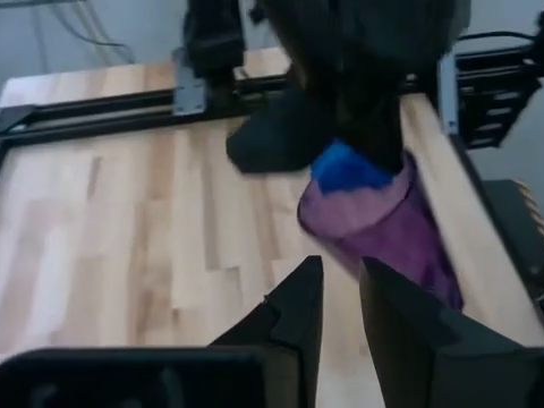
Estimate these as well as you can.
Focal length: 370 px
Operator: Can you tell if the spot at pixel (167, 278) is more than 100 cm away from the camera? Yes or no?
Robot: no
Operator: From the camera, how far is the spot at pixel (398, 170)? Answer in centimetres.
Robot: 26.6 cm
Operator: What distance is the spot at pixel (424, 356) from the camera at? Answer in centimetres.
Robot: 5.8 cm
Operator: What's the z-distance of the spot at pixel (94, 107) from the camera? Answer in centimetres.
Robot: 69.0 cm
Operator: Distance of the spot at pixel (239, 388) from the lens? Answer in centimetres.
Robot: 3.6 cm
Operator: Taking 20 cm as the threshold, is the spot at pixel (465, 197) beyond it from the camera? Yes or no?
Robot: yes
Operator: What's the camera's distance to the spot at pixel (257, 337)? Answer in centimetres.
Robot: 6.1 cm
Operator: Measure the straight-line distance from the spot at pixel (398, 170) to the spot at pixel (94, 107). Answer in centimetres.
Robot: 60.8 cm
